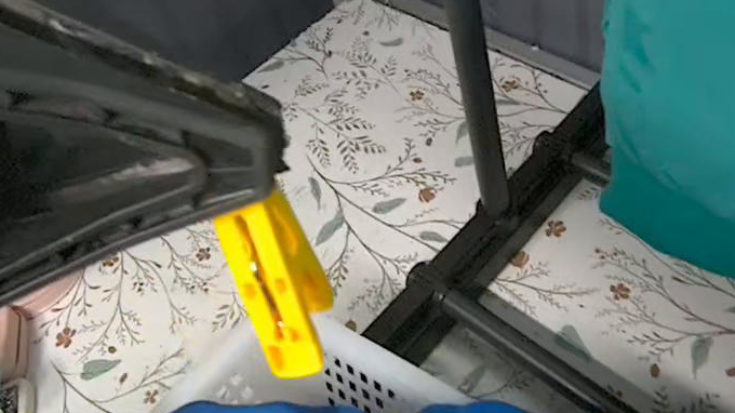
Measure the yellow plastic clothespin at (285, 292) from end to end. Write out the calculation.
Real size ≈ 4.0 cm
Edges: (246, 206), (320, 370)
Size in the image = √((320 - 246)² + (370 - 206)²) = 180 px
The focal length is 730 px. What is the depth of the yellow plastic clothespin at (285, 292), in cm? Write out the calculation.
Distance = focal length · real size / size in the image = 730 · 4.0 / 180 = 16.2 cm
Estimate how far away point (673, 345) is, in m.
0.508
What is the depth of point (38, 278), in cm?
14.7
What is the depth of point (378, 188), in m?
0.651
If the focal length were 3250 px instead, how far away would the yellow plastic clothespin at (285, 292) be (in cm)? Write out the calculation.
Distance = focal length · real size / size in the image = 3250 · 4.0 / 180 = 72.2 cm
